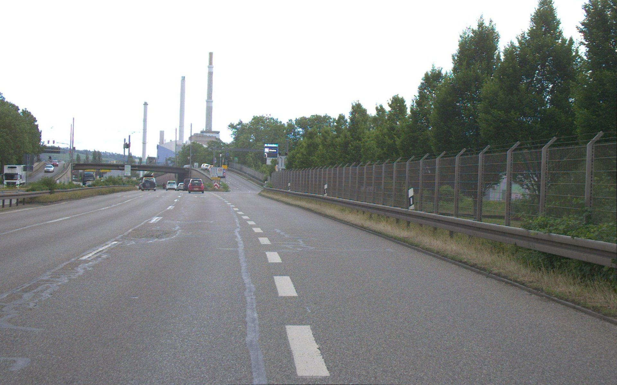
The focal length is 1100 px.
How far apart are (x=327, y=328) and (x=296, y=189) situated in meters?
65.6

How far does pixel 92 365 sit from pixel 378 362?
2.35 meters

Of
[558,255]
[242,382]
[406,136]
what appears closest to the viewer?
[242,382]

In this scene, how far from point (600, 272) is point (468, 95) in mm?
23425

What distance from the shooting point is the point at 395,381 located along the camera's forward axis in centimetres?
830

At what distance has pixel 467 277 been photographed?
17.7m

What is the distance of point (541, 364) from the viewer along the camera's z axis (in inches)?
361

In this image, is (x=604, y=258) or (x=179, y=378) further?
(x=604, y=258)

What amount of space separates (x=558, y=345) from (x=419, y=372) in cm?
211

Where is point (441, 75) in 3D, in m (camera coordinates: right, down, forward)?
(5.69, -4.76, 46.51)

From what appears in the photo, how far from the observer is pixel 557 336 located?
1095 centimetres

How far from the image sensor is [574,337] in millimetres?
10943

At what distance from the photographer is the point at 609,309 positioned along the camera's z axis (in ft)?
40.9

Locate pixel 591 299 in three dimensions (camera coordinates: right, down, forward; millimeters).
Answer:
(3517, 1354, 13572)

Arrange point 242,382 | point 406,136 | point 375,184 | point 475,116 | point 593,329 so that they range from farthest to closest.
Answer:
point 406,136
point 375,184
point 475,116
point 593,329
point 242,382

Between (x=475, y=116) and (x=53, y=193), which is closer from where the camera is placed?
(x=475, y=116)

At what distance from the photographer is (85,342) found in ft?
33.0

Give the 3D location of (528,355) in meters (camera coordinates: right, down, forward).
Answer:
(1.97, 1.47, 9.76)

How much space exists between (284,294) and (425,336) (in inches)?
169

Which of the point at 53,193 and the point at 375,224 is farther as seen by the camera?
the point at 53,193

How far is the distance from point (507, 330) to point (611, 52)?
41.3ft

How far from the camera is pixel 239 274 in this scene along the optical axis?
1784cm

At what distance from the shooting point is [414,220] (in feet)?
98.2
